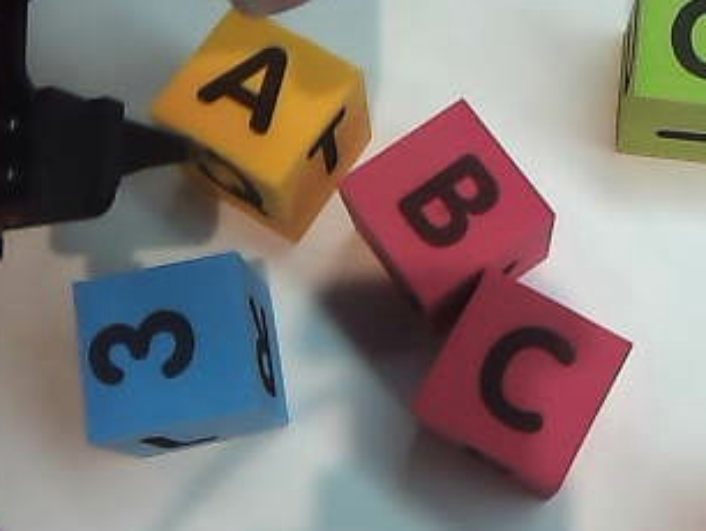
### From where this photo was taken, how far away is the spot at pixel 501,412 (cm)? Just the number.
31.0

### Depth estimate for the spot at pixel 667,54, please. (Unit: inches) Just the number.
13.1

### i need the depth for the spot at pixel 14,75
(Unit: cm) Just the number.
25.6

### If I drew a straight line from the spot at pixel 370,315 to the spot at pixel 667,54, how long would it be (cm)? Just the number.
13.6

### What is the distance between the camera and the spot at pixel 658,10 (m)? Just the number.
0.338

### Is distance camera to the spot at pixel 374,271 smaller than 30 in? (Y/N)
Y

